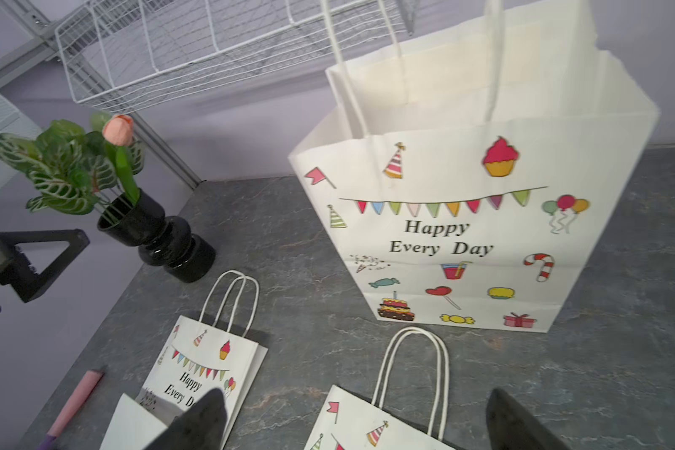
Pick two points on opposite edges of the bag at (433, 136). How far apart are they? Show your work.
Physical size: about 23.9 cm
Edge pixels: (332, 87), (607, 221)
Size in the image = sqrt((607 - 332)^2 + (221 - 87)^2) = 306 px
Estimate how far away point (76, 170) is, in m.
0.404
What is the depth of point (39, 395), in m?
0.567
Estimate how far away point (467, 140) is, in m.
0.171
